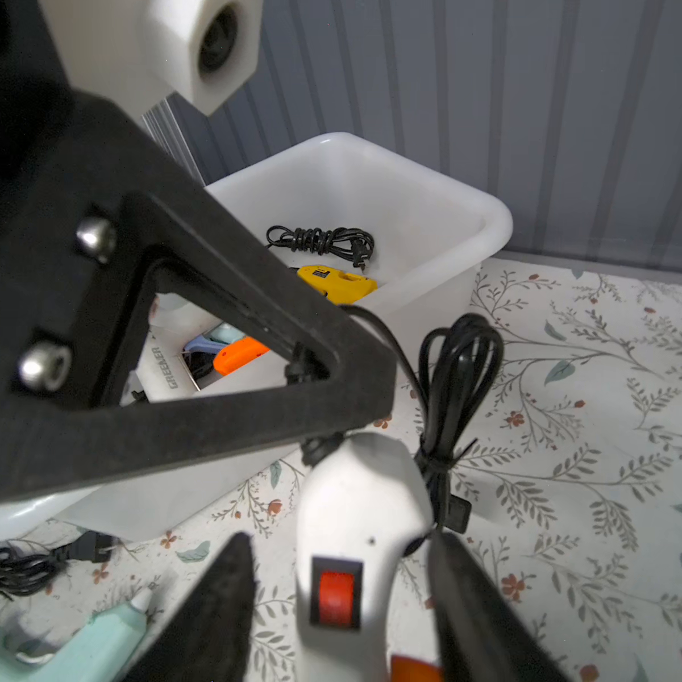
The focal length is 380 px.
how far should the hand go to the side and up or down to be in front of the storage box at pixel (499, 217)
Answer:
113 mm to the right; 32 mm up
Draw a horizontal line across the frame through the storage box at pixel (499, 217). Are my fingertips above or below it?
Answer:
below
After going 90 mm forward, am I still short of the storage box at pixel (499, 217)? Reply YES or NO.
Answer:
YES
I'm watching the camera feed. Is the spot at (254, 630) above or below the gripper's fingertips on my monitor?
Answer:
below
